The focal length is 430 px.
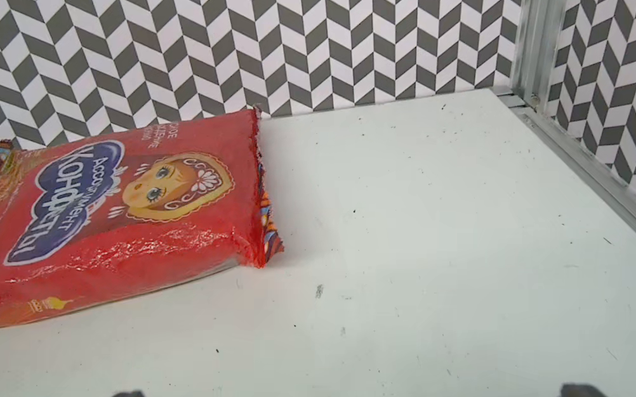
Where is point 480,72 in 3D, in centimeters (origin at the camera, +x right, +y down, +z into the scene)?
(18.6, -13.5, 47.7)

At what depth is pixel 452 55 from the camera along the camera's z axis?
0.46m

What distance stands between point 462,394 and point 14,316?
243 mm

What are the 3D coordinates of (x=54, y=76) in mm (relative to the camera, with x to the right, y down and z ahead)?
(-263, -115, 415)

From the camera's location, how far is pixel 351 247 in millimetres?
301

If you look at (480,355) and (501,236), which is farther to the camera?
(501,236)

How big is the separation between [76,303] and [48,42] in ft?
0.89

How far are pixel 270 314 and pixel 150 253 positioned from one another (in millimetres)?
78

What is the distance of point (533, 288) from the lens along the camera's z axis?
0.27 metres

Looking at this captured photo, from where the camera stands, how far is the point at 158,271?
249mm

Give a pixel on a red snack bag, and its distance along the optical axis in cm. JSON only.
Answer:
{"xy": [92, 216], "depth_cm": 26.8}

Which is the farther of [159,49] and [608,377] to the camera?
[159,49]

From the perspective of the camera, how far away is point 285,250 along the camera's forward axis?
30.2cm

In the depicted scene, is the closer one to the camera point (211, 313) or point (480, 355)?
point (480, 355)

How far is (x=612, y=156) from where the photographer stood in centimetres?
40.6

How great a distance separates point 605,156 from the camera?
1.352 ft

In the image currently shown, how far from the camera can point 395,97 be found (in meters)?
0.48

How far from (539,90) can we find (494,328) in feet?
1.08
